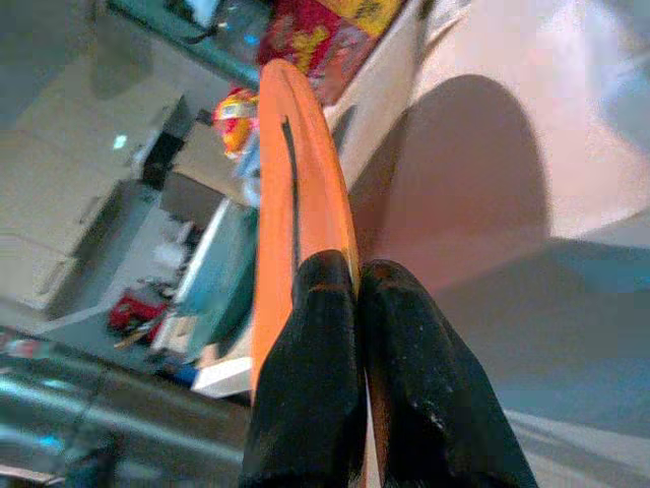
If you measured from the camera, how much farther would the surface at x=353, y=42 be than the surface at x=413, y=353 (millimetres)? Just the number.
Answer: 399
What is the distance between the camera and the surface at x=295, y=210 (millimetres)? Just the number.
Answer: 199
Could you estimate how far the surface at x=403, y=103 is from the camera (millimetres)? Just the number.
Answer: 285
